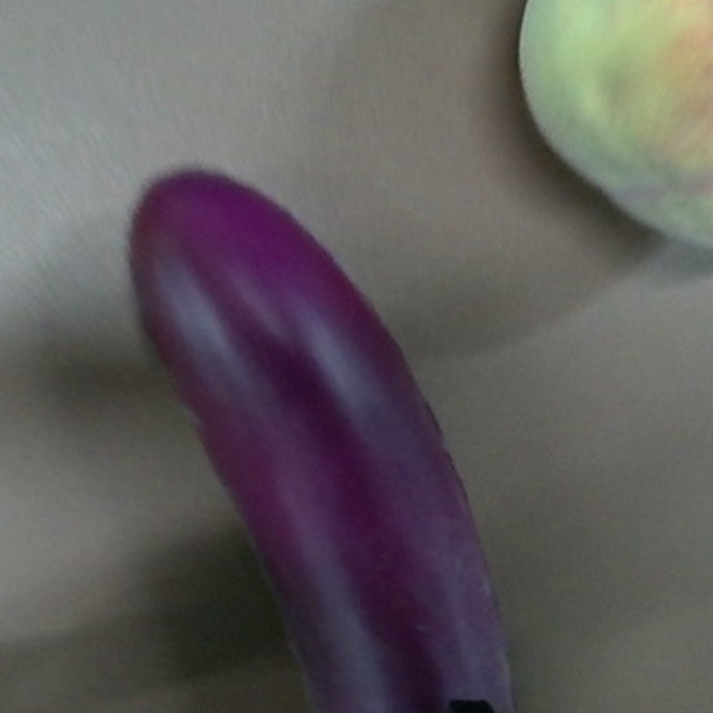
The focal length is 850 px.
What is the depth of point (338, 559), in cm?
15.0
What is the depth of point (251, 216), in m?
0.150
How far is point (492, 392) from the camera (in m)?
0.183
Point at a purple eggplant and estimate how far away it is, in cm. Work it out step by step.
Position in the image: (303, 398)
Edge pixels: (262, 558), (459, 482)
Span in the image = √((459 - 262)² + (558 - 482)²) = 211 px
Real span ≈ 3.9 cm
Depth = focal length × real span / span in the image = 850 × 3.9 / 211 = 15.7 cm
